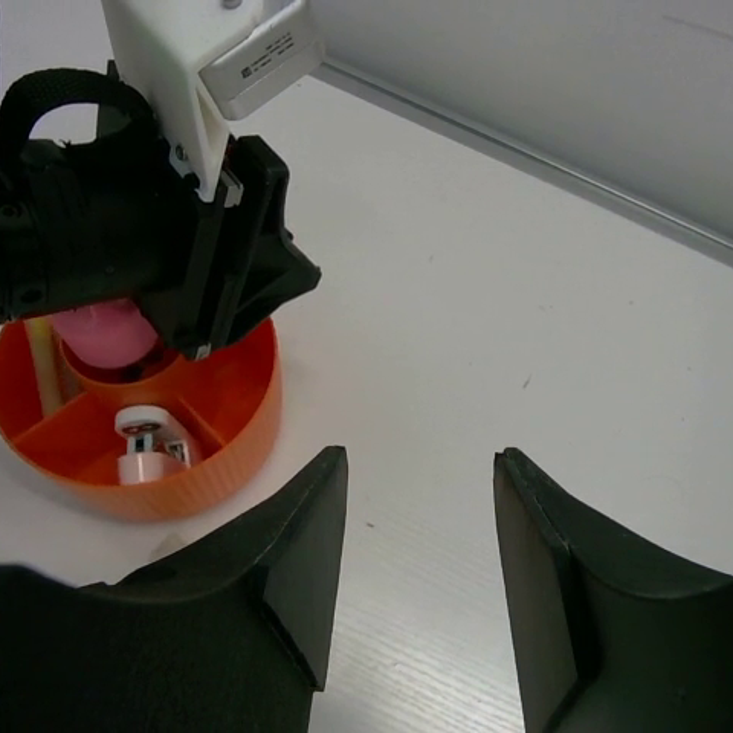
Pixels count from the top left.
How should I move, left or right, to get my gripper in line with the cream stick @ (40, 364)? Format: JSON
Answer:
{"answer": "left"}
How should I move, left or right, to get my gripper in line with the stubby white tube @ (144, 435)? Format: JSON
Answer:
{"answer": "left"}
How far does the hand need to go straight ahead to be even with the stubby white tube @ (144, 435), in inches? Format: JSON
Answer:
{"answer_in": 4.0}
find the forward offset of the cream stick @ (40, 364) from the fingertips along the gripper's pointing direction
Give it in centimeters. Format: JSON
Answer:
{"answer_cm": 14.1}
